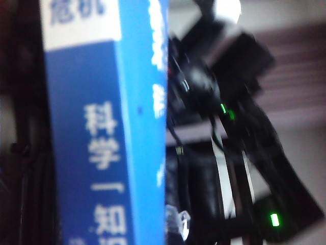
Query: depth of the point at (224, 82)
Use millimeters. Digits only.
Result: 293
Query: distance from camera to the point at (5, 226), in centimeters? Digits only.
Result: 23.1
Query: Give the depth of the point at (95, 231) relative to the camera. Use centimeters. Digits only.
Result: 6.3
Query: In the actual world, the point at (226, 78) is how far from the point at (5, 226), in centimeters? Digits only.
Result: 29.2
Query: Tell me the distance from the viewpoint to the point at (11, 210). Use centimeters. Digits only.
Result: 24.1
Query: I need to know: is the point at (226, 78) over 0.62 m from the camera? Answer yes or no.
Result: no
